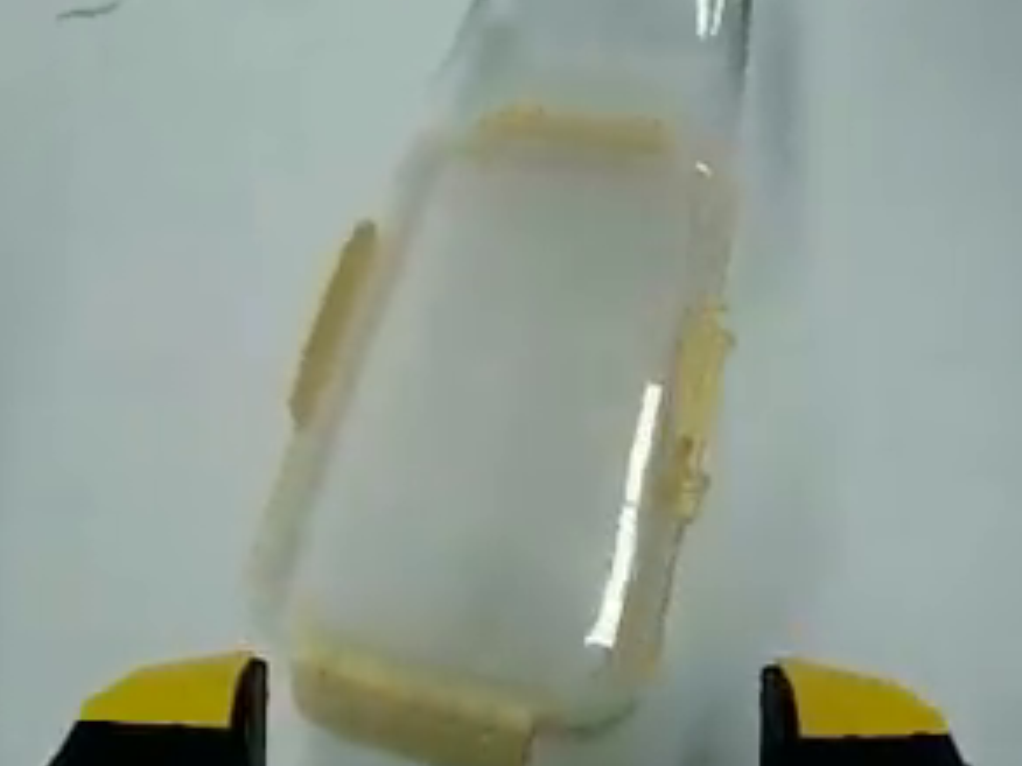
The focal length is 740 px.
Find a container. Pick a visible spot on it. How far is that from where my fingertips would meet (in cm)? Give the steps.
Where the fingertips would meet: at (501, 615), depth ≈ 12.4 cm
Container: at (509, 379), depth ≈ 21.0 cm
Forward = object depth − fingertip depth = 21.0 − 12.4 = 8.6 cm
Right of the fingertips ≈ 0.1 cm
Down from the fingertips ≈ -3.6 cm
Total distance = √(forward² + right² + down²) = √(8.6² + 0.1² + (-3.6)²) = 9.3 cm
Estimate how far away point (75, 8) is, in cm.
33.9
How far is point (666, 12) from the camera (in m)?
0.276
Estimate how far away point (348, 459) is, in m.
0.203
